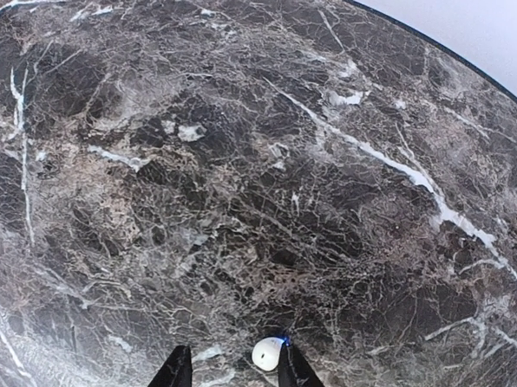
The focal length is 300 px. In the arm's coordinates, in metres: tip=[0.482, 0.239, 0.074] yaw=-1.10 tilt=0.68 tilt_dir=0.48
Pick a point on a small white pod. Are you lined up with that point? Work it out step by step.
Small white pod: pixel (265, 352)
Where the gripper would land, going straight down: (236, 330)
Gap right in the image ~ 0.014 m
Gap up in the image ~ -0.009 m
Image right, in the arm's axes = (cos(yaw), sin(yaw)) = (cos(-1.10), sin(-1.10)) = (0.454, -0.891)
Image up, in the arm's axes = (-sin(yaw), cos(yaw)) = (0.891, 0.454)
Move = gap right * image right + gap up * image up = 0.014 * (0.454, -0.891) + (-0.009) * (0.891, 0.454) = (-0.002, -0.017) m
Target = tip + move = (0.482, 0.239) + (-0.002, -0.017) = (0.480, 0.222) m
Distance to move = sqrt((-0.002)**2 + (-0.017)**2) = 0.017 m
Lined up (within 0.02 m)? 0.017 < 0.02, so yes
